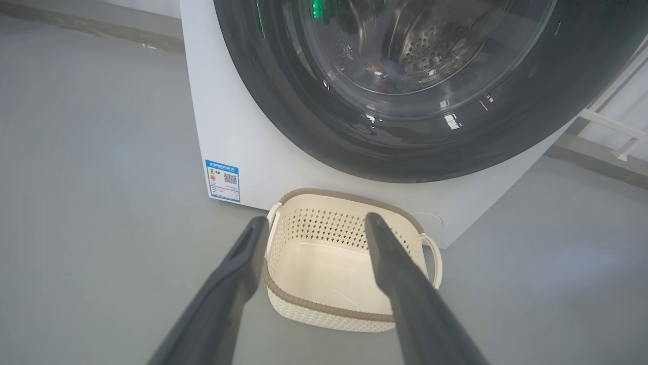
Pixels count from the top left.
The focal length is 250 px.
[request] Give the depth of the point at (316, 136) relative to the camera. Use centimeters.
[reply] 37.2
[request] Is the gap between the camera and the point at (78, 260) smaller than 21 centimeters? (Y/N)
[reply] N
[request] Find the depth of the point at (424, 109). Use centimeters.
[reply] 36.1
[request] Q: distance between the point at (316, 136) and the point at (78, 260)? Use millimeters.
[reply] 472
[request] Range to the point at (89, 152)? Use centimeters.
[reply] 58.4
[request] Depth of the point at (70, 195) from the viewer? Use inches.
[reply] 19.5
